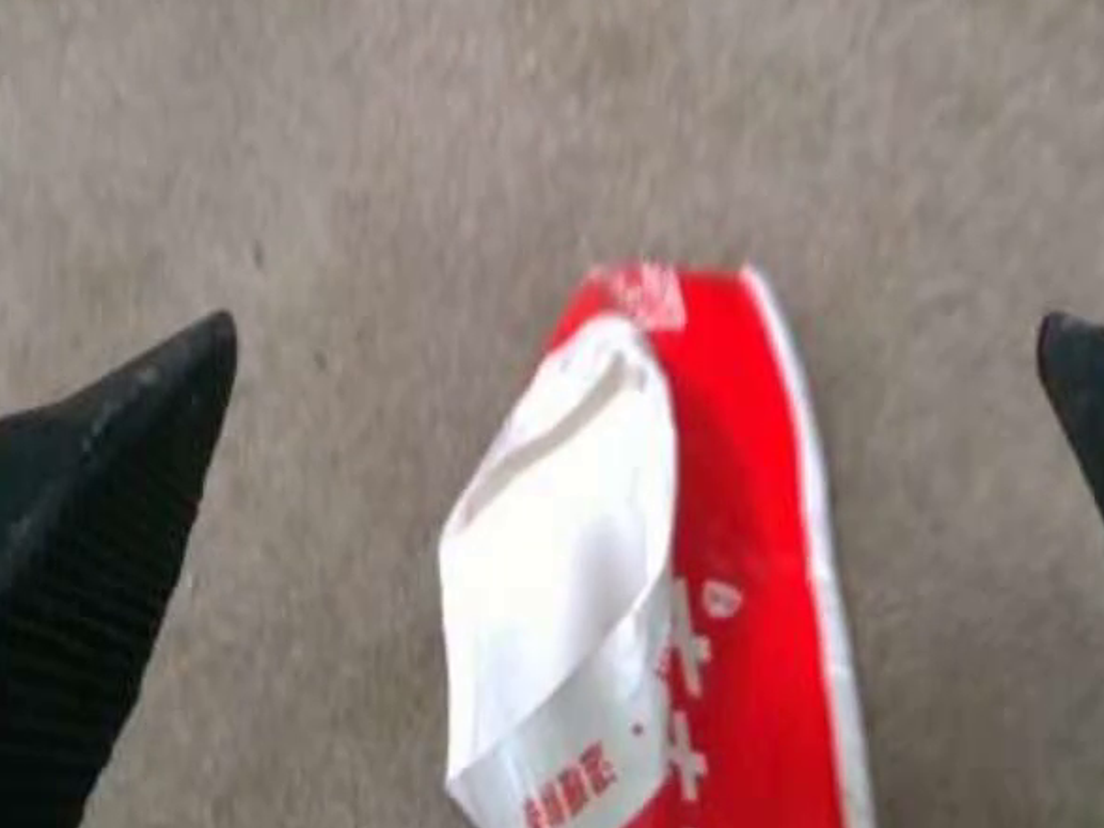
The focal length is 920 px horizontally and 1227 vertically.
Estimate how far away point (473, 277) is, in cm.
27.7
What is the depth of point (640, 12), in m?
0.32
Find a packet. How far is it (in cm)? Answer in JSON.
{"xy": [721, 633], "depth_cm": 21.0}
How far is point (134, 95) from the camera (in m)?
0.32
